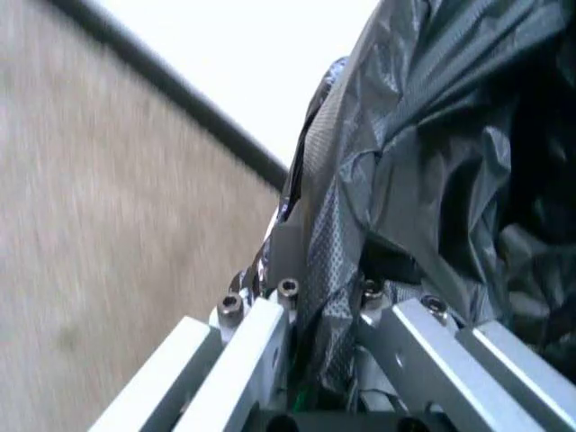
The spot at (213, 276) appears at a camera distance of 17.9 in.
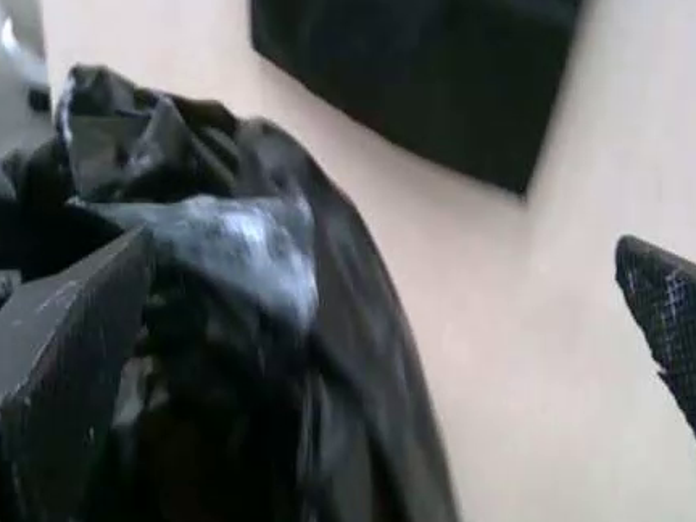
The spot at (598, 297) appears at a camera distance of 17.8 in.
